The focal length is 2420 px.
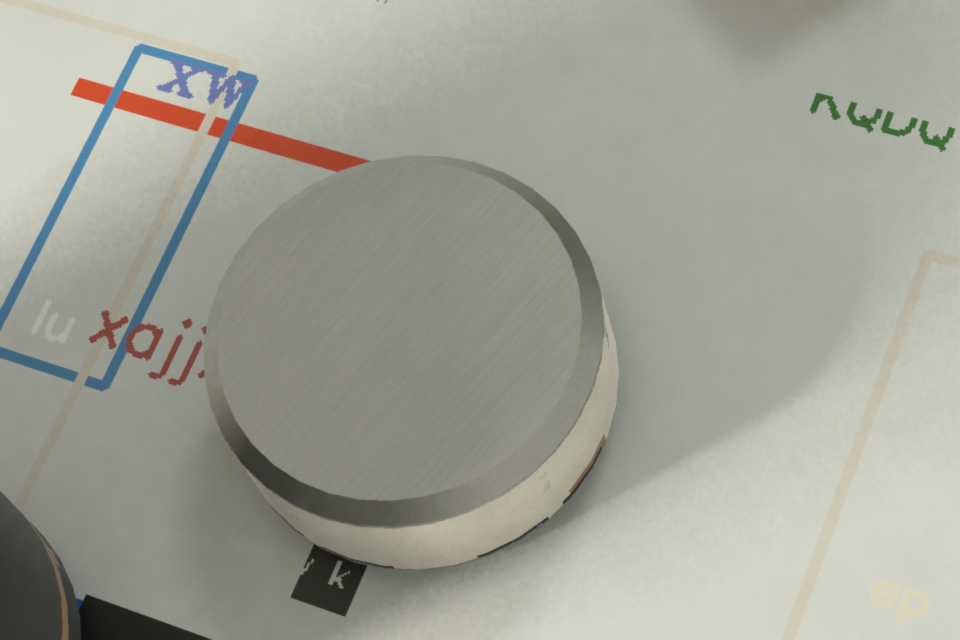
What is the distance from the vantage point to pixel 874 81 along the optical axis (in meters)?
0.545

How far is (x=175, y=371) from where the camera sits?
0.544m

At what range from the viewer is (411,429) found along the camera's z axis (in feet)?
1.605

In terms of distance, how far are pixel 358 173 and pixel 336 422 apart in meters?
0.058

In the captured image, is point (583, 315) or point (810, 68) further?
point (810, 68)

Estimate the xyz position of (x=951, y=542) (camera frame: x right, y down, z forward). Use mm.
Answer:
(97, 46, 497)

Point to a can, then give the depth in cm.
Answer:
(413, 362), 49.6 cm

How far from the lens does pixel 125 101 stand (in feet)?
1.893

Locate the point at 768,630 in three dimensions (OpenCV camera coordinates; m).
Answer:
(0.059, 0.064, 0.495)

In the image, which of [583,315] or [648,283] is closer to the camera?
[583,315]

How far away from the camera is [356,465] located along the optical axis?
0.488 m

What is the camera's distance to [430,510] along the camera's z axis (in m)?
0.484

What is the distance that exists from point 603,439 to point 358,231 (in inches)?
2.68

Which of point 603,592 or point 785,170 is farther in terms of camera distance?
point 785,170

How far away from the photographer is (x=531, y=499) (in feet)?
1.624

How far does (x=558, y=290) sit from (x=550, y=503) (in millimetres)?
45

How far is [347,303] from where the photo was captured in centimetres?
50.4
